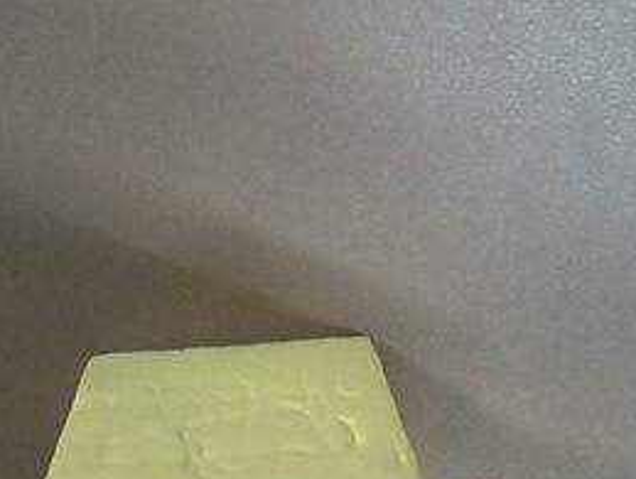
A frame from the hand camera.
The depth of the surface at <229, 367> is 18.8 centimeters.
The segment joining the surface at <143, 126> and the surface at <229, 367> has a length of 5.0 centimeters.
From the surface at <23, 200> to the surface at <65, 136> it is 1.6 centimeters.
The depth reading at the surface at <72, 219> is 18.7 centimeters.
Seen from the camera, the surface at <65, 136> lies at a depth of 18.2 centimeters.
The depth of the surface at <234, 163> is 18.6 centimeters.
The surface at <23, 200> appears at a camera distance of 18.5 centimeters.
